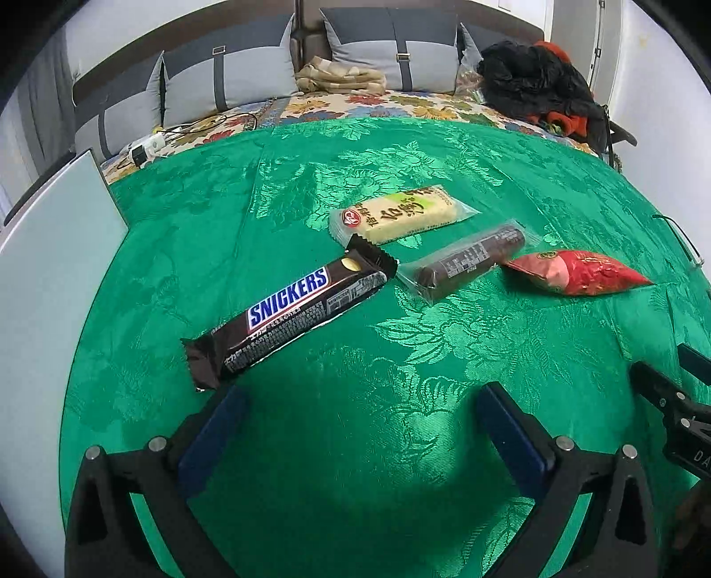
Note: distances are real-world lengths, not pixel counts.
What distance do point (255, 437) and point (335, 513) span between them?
46 mm

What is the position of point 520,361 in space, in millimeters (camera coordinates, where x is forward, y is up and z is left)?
(121, -29, -82)

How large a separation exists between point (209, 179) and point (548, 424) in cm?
34.2

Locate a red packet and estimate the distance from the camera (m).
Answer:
[578,278], 0.127 m

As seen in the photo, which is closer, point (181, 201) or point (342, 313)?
point (342, 313)

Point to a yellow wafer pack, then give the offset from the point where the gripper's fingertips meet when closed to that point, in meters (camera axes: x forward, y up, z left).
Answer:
(400, 216), offset (0.031, 0.089, -0.026)

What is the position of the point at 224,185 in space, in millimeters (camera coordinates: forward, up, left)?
(224, 115, 130)

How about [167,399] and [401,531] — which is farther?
[167,399]

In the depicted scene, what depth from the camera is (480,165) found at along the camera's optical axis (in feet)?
0.817

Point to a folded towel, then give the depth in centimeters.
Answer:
[340,78], 72.7 centimeters

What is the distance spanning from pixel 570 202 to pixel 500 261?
0.604 ft

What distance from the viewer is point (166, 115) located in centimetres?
69.3

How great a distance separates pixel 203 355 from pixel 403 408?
3.64 inches

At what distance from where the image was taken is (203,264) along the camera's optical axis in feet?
0.531

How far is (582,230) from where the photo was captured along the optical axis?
19.1 centimetres

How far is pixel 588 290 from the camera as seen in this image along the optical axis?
0.433 ft

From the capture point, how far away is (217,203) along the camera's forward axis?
8.09 inches

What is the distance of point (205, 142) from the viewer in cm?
52.7

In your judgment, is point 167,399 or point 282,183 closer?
point 167,399

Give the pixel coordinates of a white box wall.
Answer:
(53, 276)

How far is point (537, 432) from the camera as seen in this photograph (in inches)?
2.64
